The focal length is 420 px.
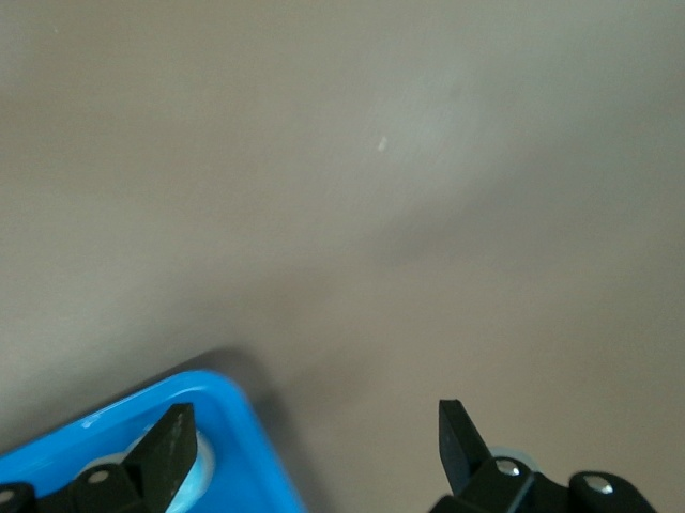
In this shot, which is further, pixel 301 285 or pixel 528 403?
pixel 528 403

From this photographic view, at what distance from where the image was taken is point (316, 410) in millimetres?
339

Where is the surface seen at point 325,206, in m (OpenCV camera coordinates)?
(-0.015, -0.040, 0.326)

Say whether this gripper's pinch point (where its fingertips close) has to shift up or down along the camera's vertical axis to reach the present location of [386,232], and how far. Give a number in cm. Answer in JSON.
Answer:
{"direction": "up", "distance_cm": 8.0}

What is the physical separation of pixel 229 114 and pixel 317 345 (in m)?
0.193

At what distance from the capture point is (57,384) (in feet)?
1.041

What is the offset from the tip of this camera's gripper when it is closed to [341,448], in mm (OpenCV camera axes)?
(8, 99, 180)

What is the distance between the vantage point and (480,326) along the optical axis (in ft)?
1.134

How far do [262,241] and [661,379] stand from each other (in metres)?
0.370

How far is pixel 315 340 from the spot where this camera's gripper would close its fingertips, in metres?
0.171

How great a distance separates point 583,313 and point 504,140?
0.163 metres

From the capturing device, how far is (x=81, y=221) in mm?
310

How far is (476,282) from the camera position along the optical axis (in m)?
0.342

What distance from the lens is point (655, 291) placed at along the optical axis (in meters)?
0.358

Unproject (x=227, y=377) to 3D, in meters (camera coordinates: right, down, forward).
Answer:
(-0.094, 0.096, 0.330)

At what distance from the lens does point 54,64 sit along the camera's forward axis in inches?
11.81

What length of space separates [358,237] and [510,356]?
0.541ft

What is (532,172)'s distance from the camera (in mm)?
339

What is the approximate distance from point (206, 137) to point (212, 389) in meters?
0.188

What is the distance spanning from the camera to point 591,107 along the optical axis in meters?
0.339

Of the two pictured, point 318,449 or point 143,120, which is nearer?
point 143,120

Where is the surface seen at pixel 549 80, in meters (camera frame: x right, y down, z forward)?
(0.167, -0.145, 0.334)

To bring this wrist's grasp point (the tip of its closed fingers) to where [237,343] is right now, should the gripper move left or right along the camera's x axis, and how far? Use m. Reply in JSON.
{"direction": "left", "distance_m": 0.075}

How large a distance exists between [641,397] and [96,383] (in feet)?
1.512
